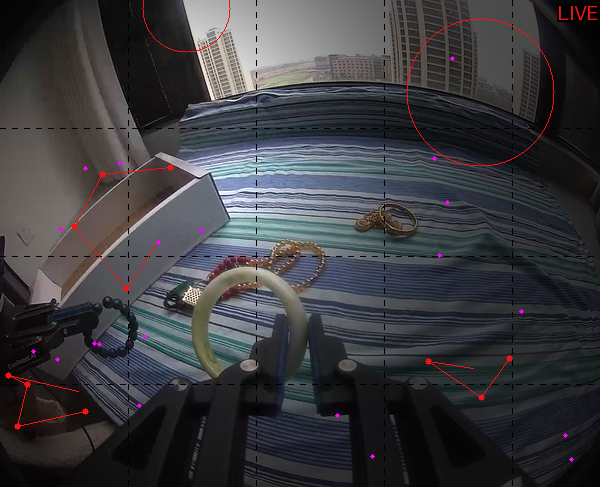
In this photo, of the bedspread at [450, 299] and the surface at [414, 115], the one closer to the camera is the bedspread at [450, 299].
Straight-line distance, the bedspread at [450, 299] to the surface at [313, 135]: 550 millimeters.
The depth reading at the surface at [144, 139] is 734 millimeters.
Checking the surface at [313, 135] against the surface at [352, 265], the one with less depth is the surface at [352, 265].
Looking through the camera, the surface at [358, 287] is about 274 millimeters away.
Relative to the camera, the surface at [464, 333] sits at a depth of 209 millimeters.
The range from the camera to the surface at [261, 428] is 186 millimeters.
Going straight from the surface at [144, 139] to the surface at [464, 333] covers 1171 millimeters.
